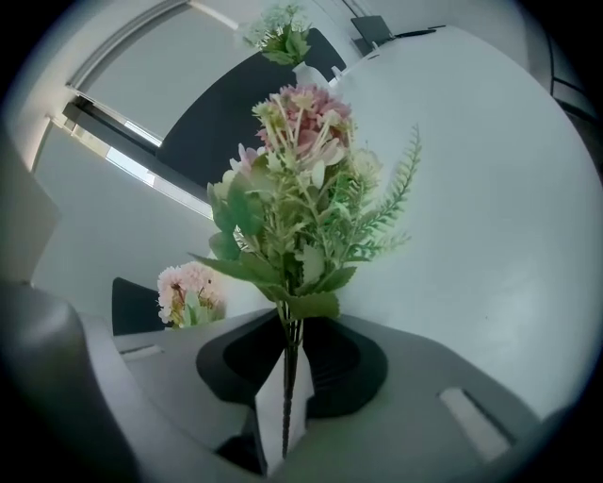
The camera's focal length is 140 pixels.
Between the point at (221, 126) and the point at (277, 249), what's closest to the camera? The point at (277, 249) is closer to the camera.
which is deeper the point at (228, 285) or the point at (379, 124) The point at (228, 285) sits farther back.
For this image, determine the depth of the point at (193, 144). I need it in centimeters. 25.6 cm from the camera.
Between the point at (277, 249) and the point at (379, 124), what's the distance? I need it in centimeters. approx 18.5 cm
